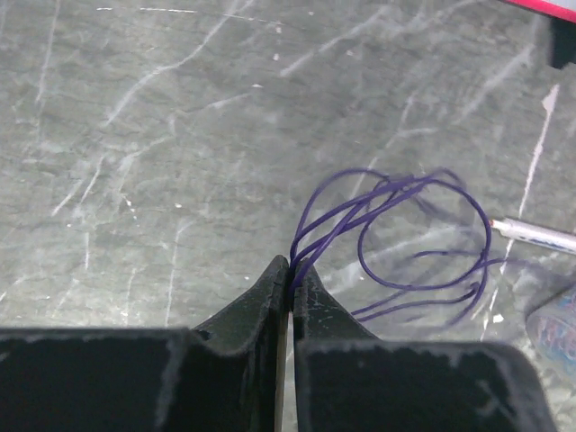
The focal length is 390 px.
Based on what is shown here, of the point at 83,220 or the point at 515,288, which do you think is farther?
the point at 515,288

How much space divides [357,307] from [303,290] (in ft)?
0.53

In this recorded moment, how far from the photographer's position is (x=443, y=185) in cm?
25.9

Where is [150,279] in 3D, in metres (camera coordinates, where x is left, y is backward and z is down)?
(0.079, -0.230, 0.037)

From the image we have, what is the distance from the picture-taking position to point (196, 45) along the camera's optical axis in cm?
22.4

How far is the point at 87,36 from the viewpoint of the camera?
0.21m

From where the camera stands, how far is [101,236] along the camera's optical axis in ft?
0.73

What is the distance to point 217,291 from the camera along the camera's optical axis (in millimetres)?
238

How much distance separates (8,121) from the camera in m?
0.21

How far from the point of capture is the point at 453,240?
10.41 inches

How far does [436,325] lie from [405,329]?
2.4 centimetres

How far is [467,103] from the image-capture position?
25.8 cm

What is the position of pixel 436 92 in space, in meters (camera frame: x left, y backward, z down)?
(-0.099, -0.253, -0.082)

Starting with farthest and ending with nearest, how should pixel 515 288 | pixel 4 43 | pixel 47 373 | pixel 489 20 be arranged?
pixel 515 288
pixel 489 20
pixel 4 43
pixel 47 373

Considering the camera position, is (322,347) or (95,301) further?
(95,301)

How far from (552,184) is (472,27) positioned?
12.8 cm

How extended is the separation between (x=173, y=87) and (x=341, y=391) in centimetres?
22.2
